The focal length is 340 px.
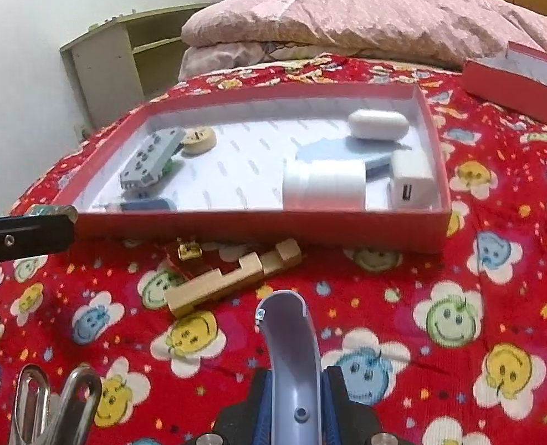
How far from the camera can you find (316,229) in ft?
0.59

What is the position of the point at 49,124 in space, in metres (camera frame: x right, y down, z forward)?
(-0.990, -0.484, 1.237)

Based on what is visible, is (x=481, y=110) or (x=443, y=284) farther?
(x=481, y=110)

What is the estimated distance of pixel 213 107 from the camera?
0.33 metres

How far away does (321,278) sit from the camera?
177 mm

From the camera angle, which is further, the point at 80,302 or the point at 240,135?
the point at 240,135

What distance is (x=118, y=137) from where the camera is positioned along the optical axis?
0.31 m

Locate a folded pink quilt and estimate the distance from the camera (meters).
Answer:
[355,17], 0.681 meters

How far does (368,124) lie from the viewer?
225 millimetres

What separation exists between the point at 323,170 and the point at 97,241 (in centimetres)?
17.8

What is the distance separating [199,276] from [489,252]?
0.17 m

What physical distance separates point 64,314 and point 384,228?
208 mm

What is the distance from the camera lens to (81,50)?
122.2 centimetres

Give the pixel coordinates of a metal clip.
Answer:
(45, 428)

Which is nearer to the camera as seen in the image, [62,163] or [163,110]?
[163,110]

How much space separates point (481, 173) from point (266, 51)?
71.5cm

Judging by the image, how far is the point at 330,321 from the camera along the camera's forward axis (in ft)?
0.52

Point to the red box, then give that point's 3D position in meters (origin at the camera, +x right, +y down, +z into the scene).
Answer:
(266, 228), at (-0.004, 0.003, 0.187)

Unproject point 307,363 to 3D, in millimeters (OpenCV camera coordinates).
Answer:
(11, 47, 107)

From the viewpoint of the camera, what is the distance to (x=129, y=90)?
131.7 centimetres
